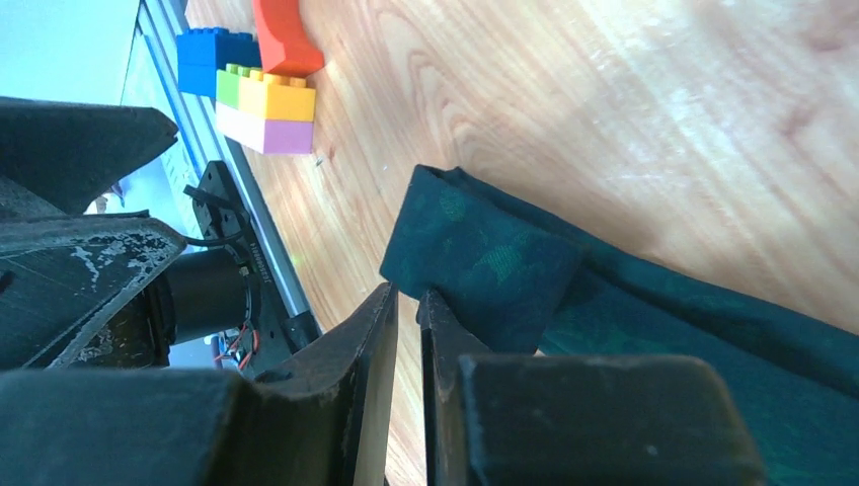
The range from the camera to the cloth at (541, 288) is 5 inches.
